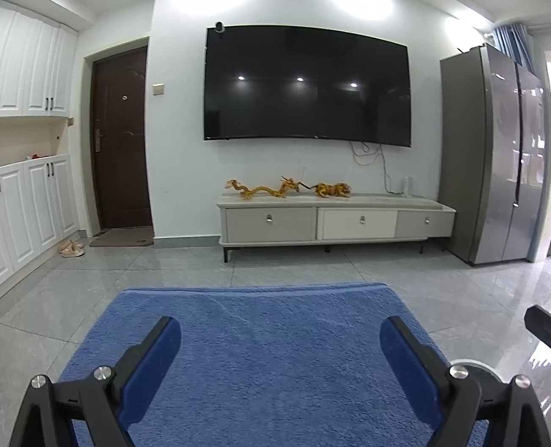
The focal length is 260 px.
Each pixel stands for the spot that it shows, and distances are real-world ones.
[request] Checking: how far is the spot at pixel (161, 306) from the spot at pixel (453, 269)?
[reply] 190.7 cm.
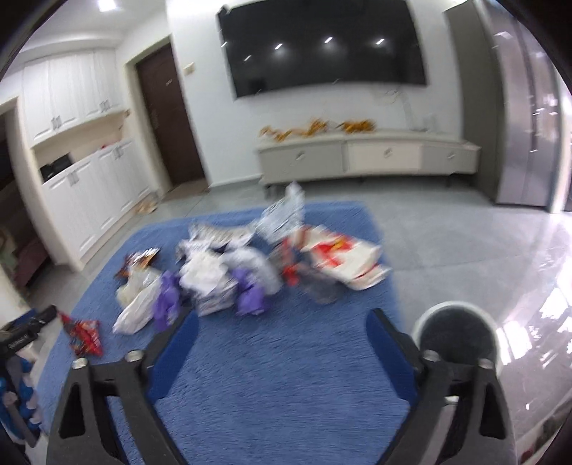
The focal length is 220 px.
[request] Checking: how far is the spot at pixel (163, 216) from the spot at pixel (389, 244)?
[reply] 190.9 cm.
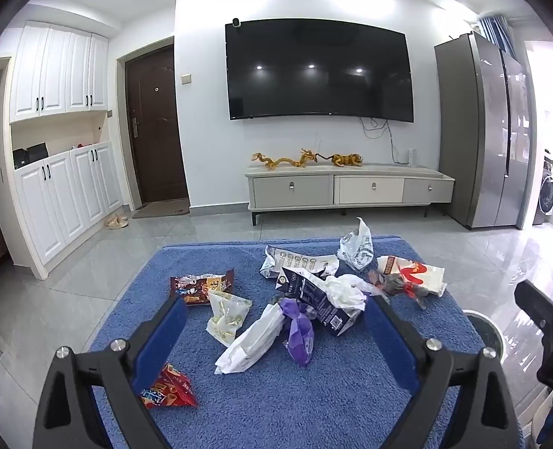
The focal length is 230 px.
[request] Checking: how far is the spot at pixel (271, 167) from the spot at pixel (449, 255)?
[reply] 143.3 cm.
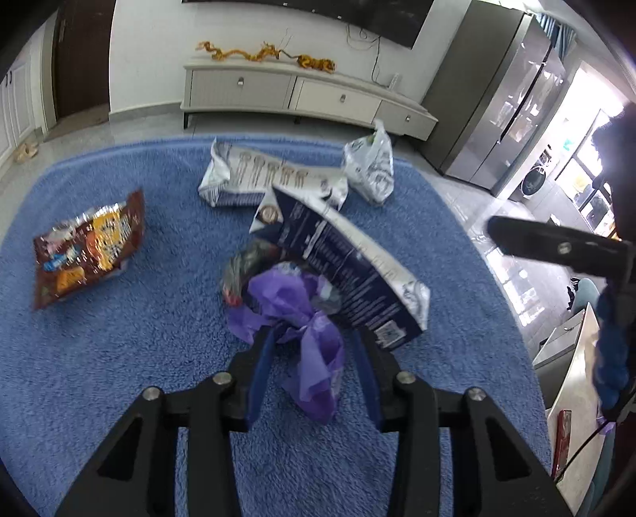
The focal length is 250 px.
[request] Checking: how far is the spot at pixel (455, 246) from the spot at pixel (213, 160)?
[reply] 28.4 cm.
